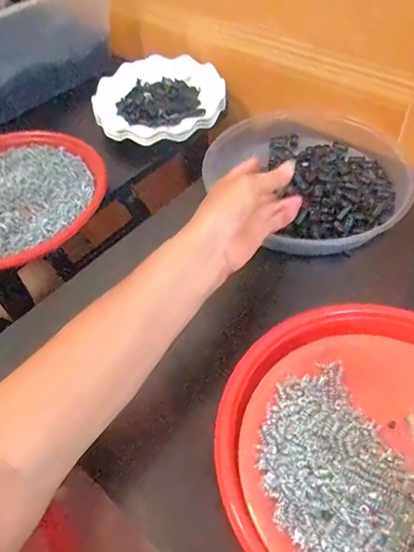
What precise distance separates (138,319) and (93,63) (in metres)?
0.619

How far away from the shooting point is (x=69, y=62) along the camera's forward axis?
0.731 m

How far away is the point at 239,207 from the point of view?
1.109 feet

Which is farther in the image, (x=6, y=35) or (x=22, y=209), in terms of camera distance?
(x=6, y=35)

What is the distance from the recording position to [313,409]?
1.132ft

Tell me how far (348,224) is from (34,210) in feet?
1.220

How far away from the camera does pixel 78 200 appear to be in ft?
1.776

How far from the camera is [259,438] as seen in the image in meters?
0.330

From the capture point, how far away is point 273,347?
0.379 meters

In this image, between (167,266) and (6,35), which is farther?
(6,35)

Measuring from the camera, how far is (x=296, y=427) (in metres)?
0.336

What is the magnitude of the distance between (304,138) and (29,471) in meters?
0.503

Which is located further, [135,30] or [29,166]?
[135,30]

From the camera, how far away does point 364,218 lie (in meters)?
0.481

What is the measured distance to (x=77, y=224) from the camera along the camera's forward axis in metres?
0.513

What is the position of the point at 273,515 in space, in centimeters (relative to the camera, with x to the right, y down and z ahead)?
(4.5, 16.1, 29.8)

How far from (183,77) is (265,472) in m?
0.585

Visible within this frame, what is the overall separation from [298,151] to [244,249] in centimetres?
27.5

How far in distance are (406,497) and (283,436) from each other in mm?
90

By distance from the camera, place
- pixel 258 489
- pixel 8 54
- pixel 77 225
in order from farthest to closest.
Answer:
1. pixel 8 54
2. pixel 77 225
3. pixel 258 489

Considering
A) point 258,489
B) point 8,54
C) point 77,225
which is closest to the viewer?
point 258,489

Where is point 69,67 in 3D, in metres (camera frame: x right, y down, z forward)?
(-0.229, -0.347, 0.737)

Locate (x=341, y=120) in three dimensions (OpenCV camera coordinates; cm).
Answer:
(18.0, -20.7, 59.2)
